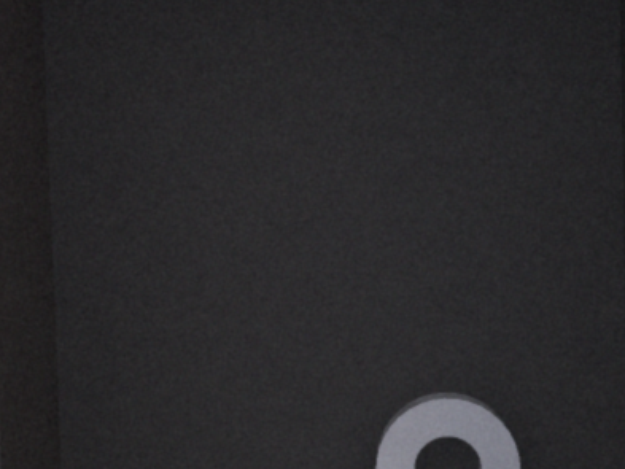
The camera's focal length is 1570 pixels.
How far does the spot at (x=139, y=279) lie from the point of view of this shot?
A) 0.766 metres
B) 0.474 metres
A
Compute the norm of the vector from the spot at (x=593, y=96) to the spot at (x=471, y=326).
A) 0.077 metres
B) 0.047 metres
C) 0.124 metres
C
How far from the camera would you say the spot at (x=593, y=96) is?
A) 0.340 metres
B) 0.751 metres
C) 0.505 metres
B
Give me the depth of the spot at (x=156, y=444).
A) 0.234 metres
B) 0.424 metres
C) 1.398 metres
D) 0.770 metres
D
